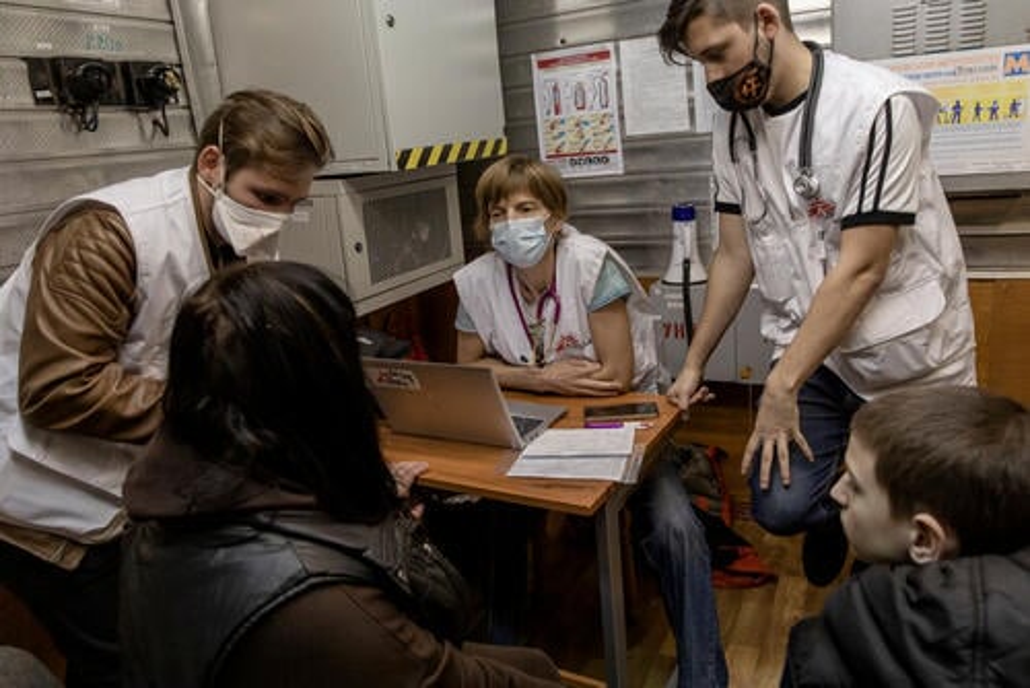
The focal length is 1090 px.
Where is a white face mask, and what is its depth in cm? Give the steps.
Position in the image: (246, 225)
Endpoints: (198, 180), (277, 250)
Apparent span = √((277 - 198)² + (250 - 180)²) = 106 px
True span ≈ 17.4 cm
Distance = focal length × true span / apparent span = 1090 × 17.4 / 106 = 178.9 cm
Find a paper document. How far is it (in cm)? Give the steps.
Position in the image: (581, 456)
Endpoints: (511, 464), (641, 452)
Apparent span = √((641 - 511)² + (464 - 452)²) = 131 px
True span ≈ 21.4 cm
Distance = focal length × true span / apparent span = 1090 × 21.4 / 131 = 178.1 cm
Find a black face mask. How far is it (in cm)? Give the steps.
Position in the image: (744, 81)
Endpoints: (726, 108), (773, 44)
Apparent span = √((773 - 726)² + (108 - 44)²) = 79 px
True span ≈ 13.7 cm
Distance = focal length × true span / apparent span = 1090 × 13.7 / 79 = 189.0 cm
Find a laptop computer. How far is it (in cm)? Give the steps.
Position in the image: (454, 402)
Endpoints: (365, 377), (546, 427)
Apparent span = √((546 - 365)² + (427 - 377)²) = 188 px
True span ≈ 32.4 cm
Distance = focal length × true span / apparent span = 1090 × 32.4 / 188 = 187.9 cm
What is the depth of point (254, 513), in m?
1.22
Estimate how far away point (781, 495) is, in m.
1.90
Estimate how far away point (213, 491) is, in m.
1.22
